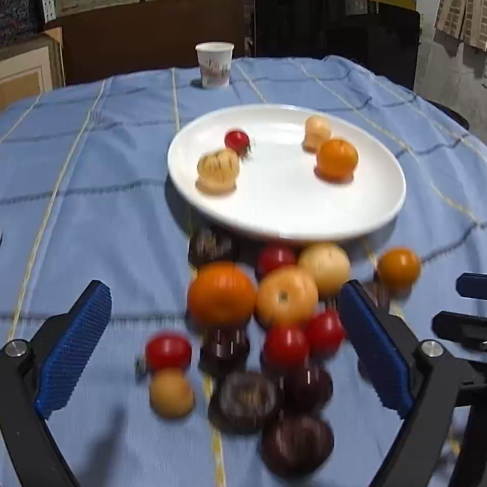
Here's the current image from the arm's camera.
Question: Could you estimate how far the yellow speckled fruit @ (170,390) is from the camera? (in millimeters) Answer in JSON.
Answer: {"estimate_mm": 152}

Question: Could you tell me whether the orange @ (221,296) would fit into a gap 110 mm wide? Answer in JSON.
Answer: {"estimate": true}

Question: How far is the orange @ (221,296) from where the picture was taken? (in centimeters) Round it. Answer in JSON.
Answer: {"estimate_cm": 19}

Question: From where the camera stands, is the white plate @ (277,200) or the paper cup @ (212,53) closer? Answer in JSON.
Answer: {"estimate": "white plate"}

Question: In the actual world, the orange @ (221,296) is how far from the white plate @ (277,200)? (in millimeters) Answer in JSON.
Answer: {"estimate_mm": 144}

